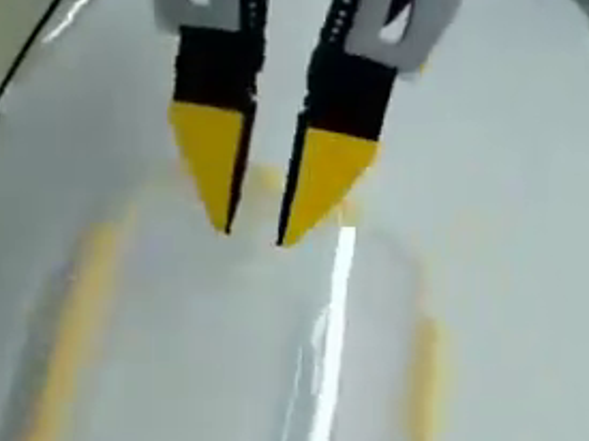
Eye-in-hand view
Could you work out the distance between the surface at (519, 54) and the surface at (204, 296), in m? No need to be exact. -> 0.62
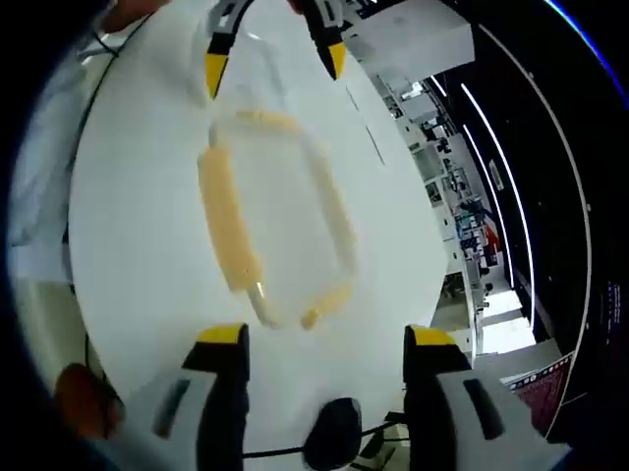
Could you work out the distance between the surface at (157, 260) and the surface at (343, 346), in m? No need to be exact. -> 0.19
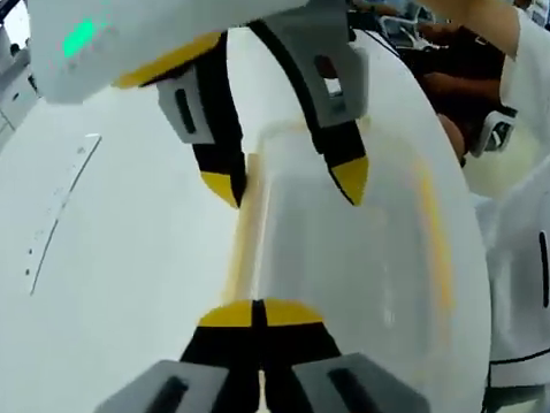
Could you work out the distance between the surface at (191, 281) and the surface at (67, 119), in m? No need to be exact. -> 0.50
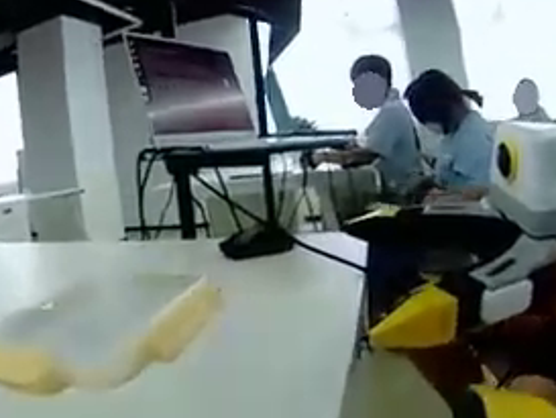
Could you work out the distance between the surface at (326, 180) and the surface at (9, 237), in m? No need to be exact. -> 2.24
